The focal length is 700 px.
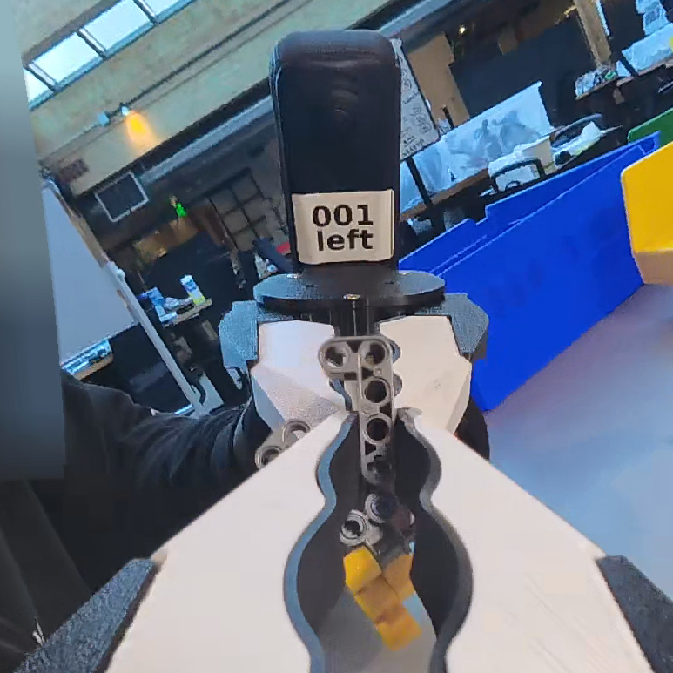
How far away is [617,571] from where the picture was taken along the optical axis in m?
0.086

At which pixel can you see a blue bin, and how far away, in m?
[538, 267], 0.528 m

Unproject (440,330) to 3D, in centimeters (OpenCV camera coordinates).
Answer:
(3.5, 0.1, 23.3)

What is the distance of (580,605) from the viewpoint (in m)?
0.080

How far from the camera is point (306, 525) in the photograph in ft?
0.320

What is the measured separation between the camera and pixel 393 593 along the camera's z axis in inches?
5.55

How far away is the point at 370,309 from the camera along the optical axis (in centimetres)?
25.7

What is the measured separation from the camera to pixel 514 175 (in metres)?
2.330

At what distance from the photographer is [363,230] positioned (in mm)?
295

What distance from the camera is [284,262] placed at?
14.752ft
